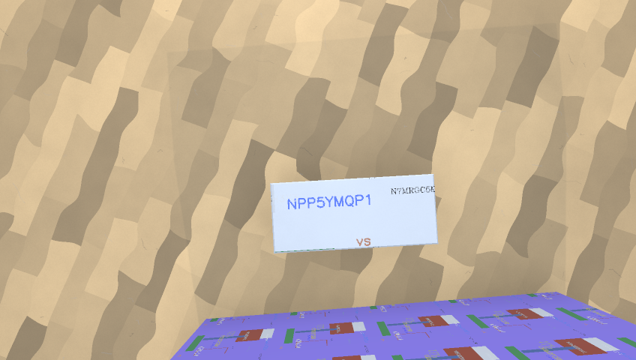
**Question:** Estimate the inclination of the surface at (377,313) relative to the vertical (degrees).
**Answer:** 0°

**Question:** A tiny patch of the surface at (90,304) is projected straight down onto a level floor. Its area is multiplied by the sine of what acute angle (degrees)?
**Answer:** 90°

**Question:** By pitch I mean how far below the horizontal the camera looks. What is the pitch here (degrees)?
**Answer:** 88°

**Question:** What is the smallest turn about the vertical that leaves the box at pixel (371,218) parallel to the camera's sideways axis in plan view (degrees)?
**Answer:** 3°

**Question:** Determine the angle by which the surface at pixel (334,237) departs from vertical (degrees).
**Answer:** 90°

